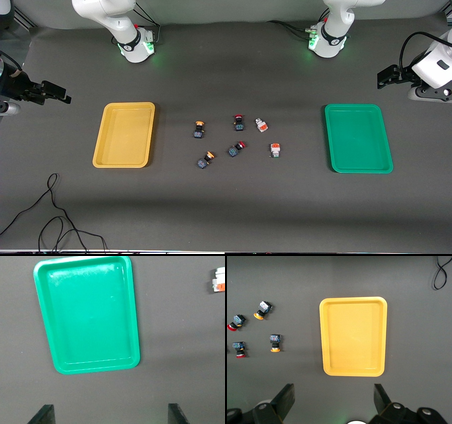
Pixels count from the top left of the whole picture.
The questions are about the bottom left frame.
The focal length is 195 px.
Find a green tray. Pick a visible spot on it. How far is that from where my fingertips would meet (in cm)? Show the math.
Where the fingertips would meet: pixel (112, 416), depth ≈ 16.4 cm
Green tray: pixel (87, 311), depth ≈ 57.1 cm
Ahead = object depth - fingertip depth = 57.1 - 16.4 = 40.7 cm
Right of the fingertips ≈ -9.6 cm
Down from the fingertips ≈ -15.8 cm
Total distance = √(ahead² + right² + down²) = √(40.7² + (-9.6)² + (-15.8)²) = 44.7 cm
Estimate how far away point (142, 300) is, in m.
0.560
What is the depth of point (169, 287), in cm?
55.0
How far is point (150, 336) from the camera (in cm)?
59.1
